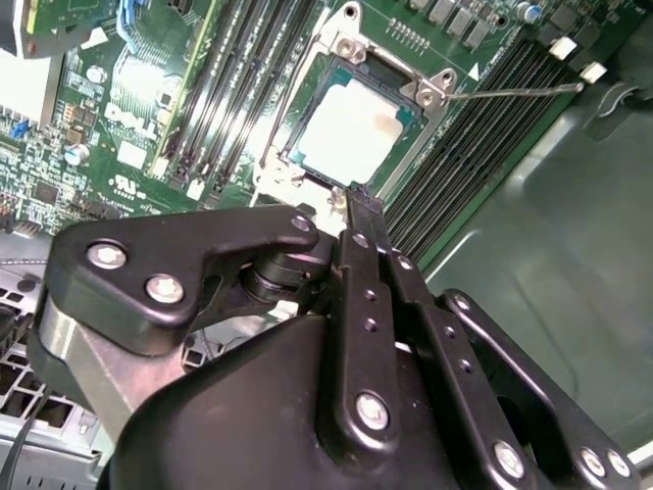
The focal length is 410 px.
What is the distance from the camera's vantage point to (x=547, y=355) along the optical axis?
0.532 ft

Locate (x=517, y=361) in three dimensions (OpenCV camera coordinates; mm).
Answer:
(51, 32, 106)

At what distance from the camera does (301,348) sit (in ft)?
0.267

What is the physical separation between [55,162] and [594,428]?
257 millimetres

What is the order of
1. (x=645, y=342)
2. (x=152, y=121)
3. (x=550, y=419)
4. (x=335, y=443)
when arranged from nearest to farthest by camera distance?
1. (x=335, y=443)
2. (x=550, y=419)
3. (x=645, y=342)
4. (x=152, y=121)

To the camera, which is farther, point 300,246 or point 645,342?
point 645,342

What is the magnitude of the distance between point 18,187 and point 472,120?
0.251 meters

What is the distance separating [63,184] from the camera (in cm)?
22.4

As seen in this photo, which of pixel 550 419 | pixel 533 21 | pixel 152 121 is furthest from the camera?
pixel 152 121

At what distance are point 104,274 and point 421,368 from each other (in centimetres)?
6.9

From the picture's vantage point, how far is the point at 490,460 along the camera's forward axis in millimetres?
65

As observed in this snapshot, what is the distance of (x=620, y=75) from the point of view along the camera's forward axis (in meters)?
0.188

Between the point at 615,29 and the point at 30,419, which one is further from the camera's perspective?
the point at 30,419

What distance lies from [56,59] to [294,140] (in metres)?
0.115

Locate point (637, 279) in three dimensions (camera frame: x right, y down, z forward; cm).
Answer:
(11.4, 1.4, 14.6)

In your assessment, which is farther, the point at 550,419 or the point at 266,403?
the point at 550,419

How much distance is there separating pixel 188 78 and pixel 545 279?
0.626ft

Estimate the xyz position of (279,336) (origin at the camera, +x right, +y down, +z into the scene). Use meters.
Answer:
(-0.009, 0.019, 0.082)

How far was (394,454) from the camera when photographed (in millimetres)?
67

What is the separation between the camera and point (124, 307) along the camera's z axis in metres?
0.066

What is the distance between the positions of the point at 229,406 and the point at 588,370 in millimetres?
140

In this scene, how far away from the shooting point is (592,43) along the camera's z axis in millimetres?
185

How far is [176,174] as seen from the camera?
0.205m
